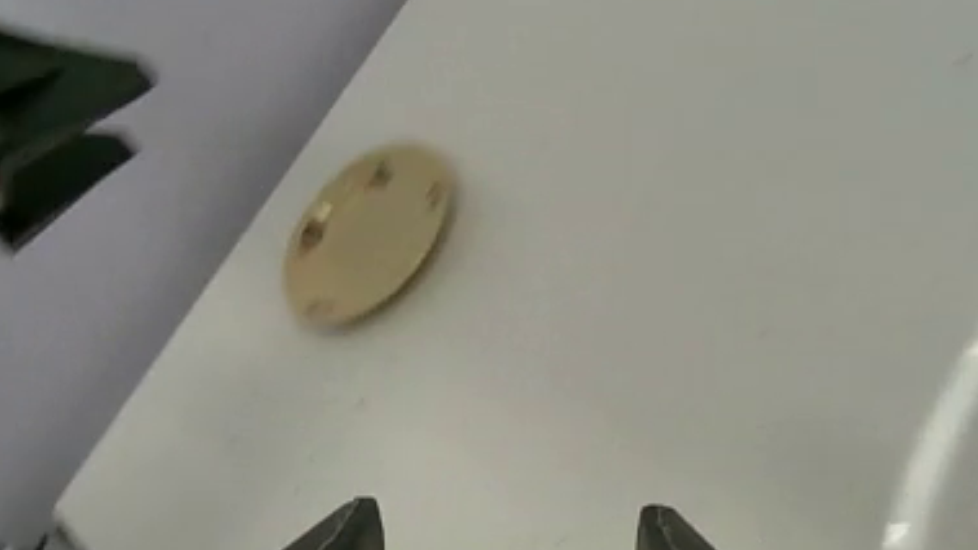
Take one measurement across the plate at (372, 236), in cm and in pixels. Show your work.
True span ≈ 16.4 cm
Opposite edges: (291, 312), (444, 159)
Span in the image = sqrt((444 - 291)^2 + (312 - 159)^2) = 216 px
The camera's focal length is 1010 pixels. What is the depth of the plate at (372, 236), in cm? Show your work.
Distance = focal length * true span / span in the image = 1010 * 16.4 / 216 = 76.7 cm
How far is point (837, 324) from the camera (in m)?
0.513
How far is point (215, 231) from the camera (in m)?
0.869
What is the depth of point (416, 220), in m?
0.736
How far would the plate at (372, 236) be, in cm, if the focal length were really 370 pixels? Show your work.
Distance = focal length * true span / span in the image = 370 * 16.4 / 216 = 28.1 cm
